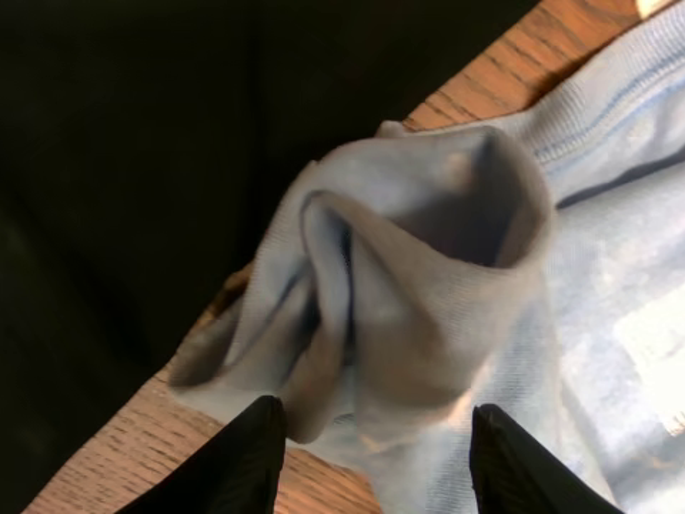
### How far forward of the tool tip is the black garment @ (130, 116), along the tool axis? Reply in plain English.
To be level with the black garment @ (130, 116), the gripper must still advance 0.05 meters.

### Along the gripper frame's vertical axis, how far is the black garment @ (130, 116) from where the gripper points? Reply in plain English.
The TCP, moving up or down in the tool frame to center on the black garment @ (130, 116), needs to go 0.05 meters up.

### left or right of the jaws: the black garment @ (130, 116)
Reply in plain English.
The black garment @ (130, 116) lies to the gripper's left.

